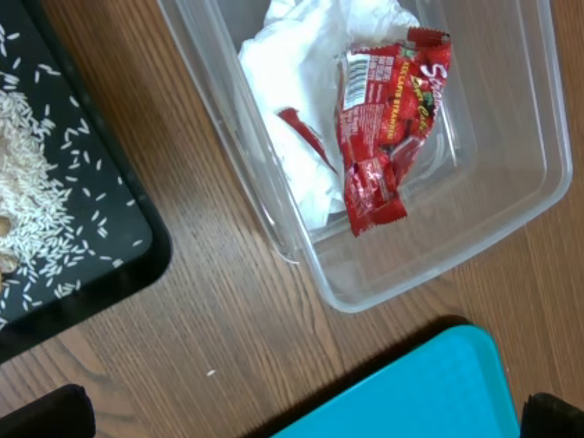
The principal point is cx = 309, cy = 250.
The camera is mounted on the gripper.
The camera defines the axes x right, y down, z forward. What's the position of the small red snack wrapper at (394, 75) relative to it in inches? (2.0, -4.1, 10.5)
